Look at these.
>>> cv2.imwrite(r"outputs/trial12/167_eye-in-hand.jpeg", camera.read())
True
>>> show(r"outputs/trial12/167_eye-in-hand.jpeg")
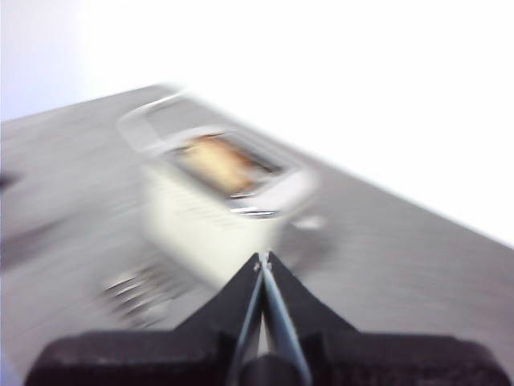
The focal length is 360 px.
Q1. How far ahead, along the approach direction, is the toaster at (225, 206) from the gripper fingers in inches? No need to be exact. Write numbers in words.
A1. Thirteen inches

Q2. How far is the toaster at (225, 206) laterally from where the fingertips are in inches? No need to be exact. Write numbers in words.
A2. Two inches left

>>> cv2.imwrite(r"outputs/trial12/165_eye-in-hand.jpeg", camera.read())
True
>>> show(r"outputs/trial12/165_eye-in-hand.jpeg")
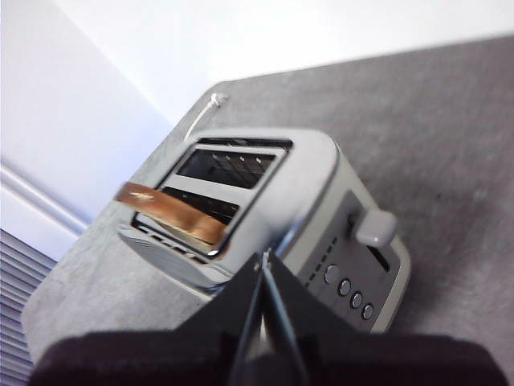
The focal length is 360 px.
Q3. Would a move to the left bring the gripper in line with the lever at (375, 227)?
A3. No

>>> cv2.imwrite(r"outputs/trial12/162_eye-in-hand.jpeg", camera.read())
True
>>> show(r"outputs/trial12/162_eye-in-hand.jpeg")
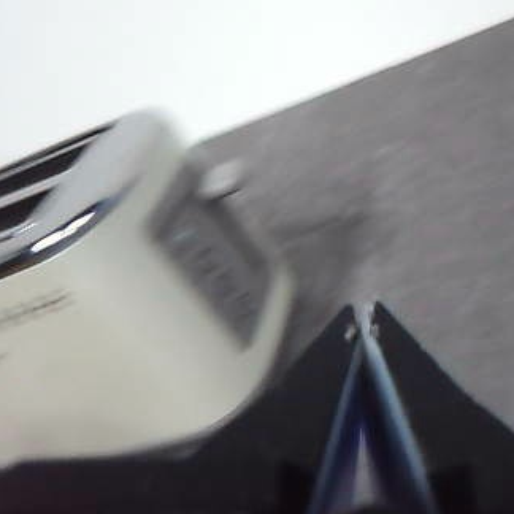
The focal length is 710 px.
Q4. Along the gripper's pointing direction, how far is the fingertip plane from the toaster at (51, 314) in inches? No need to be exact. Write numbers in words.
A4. Nine inches

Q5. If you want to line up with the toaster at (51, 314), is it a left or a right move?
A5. Left

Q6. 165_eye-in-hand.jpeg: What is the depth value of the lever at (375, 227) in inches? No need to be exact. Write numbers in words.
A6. Ten inches

